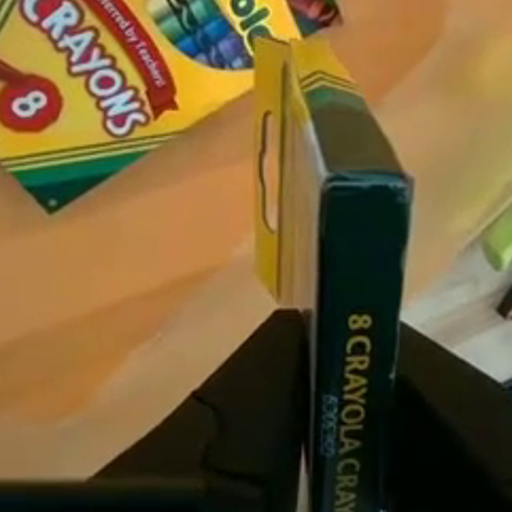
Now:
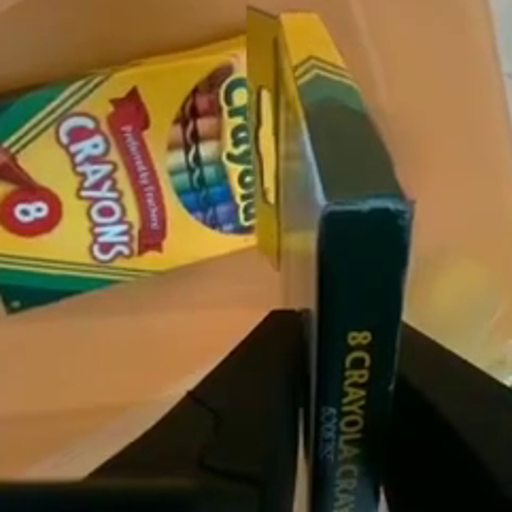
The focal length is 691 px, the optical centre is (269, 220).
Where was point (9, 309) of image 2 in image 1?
[48, 209]
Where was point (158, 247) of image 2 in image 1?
[172, 104]
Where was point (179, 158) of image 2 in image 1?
[160, 1]
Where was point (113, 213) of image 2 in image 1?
[113, 82]
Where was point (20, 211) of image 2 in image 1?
[18, 107]
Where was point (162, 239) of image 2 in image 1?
[173, 94]
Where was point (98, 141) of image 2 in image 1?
[68, 8]
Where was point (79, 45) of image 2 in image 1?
out of view
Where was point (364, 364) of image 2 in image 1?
on the gripper
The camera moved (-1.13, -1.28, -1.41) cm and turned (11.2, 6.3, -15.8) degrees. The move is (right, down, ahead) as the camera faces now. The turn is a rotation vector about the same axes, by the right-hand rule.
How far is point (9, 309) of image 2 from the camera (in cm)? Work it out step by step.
Match in image 1: (48, 209)
Lens distortion: small
With the camera's turn undone = (48, 209) rotated by (-11.2, -6.3, 15.8) degrees = (-47, 272)
Parallax in x = -47 - 9 = -56 px
Pixels from centre = -47 - 269 = -316 px
Depth = (focal length * move right - pixels from centre * move ahead) / parallax = (691 * (-1.13) - (-316) * (-1.41)) / (-56) = (-780.83 - 445.56) / (-56) = -1226.39 / (-56) = 21.9 cm
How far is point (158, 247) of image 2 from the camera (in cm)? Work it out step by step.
Match in image 1: (172, 104)
Lens distortion: small
With the camera's turn undone = (172, 104) rotated by (-11.2, -6.3, 15.8) degrees = (113, 205)
Parallax in x = 113 - 158 = -45 px
Pixels from centre = 113 - 269 = -156 px
Depth = (focal length * move right - pixels from centre * move ahead) / parallax = (691 * (-1.13) - (-156) * (-1.41)) / (-45) = (-780.83 - 219.96) / (-45) = -1000.79 / (-45) = 22.2 cm
